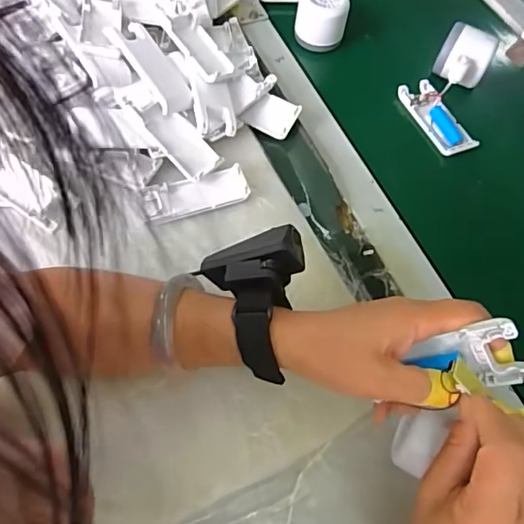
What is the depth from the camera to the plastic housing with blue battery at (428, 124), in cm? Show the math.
Edge pixels: (404, 84), (460, 153)
Physical size parallel to the image plane: about 9.9 cm
Apparent size = sqrt((460 - 404)^2 + (153 - 84)^2) = 89 px
Focal length: about 490 px
Distance = focal length * physical size / apparent size = 490 * 9.9 / 89 = 54.5 cm
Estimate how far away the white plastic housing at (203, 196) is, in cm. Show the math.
Edge pixels: (144, 207), (247, 180)
Physical size parallel to the image plane: about 10.1 cm
Apparent size = sqrt((247 - 144)^2 + (207 - 180)^2) = 106 px
Distance = focal length * physical size / apparent size = 490 * 10.1 / 106 = 46.7 cm
